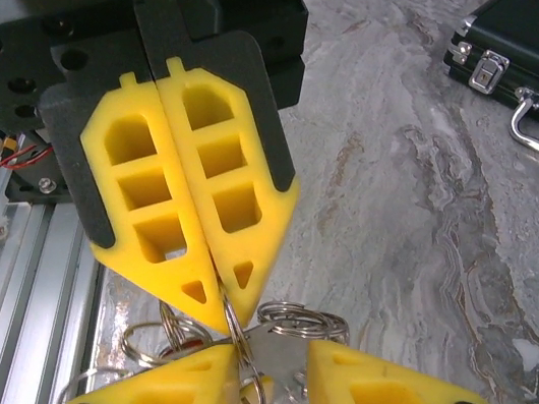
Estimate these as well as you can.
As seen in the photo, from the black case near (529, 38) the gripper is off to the left.
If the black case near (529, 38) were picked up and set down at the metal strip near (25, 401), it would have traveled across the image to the left.
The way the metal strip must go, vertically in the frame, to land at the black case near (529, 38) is up.
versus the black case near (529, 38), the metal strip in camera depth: closer
